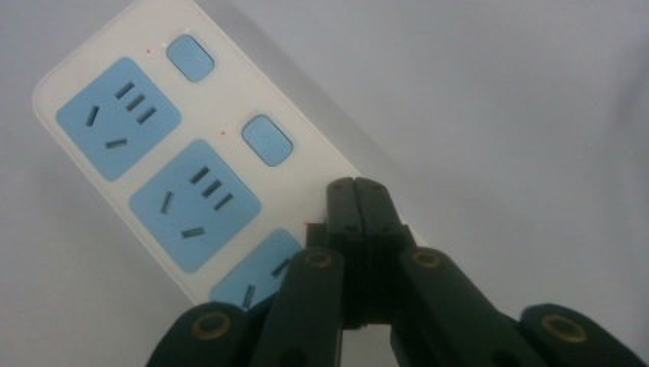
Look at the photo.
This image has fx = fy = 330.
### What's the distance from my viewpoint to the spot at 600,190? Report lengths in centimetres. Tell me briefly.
14.0 centimeters from the camera.

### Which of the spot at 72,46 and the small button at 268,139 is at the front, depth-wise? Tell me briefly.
Looks like the small button at 268,139.

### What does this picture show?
A black gripper is positioned over a white power strip with blue sockets and blue buttons, lying on a pale surface.

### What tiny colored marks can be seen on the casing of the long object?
Small red dots

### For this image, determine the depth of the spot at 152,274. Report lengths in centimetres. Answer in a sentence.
It's 13.9 centimeters away.

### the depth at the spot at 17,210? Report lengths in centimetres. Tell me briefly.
Depth: 14.2 centimeters.

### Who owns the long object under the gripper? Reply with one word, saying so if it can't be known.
Unknown

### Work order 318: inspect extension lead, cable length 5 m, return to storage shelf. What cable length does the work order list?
The work order lists a cable length of 5 m.

